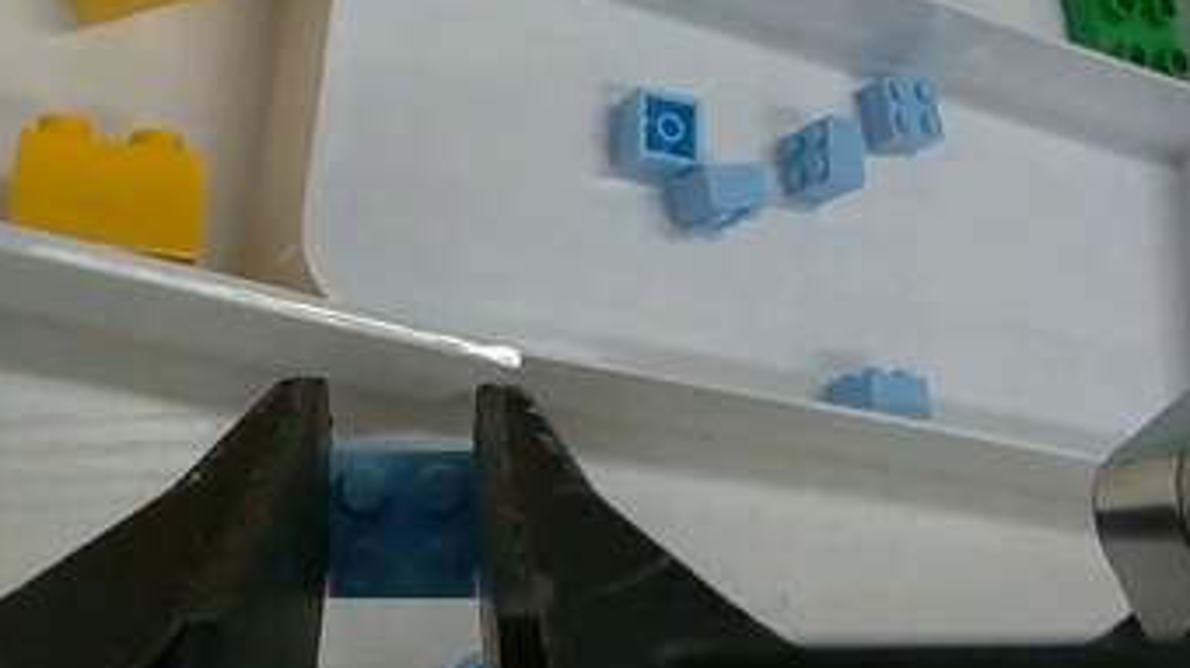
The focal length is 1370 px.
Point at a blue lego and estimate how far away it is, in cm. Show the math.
Location: (404, 505)
Edges: (404, 445), (404, 596)
Size in pixels = 596 - 445 = 151 px
True size ~ 1.5 cm
Distance from the camera = focal length * true size / size in pixels = 1370 * 1.5 / 151 = 13.6 cm
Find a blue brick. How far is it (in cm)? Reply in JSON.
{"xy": [901, 106], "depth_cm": 33.4}
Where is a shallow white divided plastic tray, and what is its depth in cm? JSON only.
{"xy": [404, 78], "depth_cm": 29.1}
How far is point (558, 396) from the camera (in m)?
0.27
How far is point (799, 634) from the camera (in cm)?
30.0
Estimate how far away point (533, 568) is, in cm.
9.3
